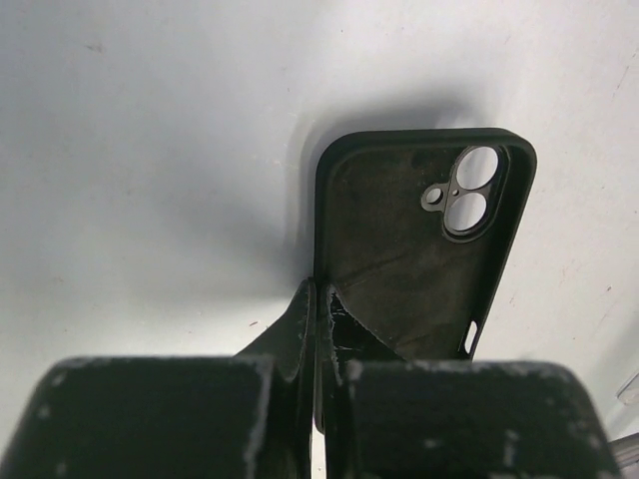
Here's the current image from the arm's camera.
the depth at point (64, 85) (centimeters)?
Somewhere near 8.9 centimeters.
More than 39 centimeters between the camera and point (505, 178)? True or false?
False
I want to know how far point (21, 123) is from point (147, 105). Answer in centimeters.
It's about 2.8 centimeters.
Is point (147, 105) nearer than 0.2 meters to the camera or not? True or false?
True
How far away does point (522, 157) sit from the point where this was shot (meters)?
Approximately 0.154 meters.
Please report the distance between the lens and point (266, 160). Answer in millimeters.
Close to 119 millimeters.
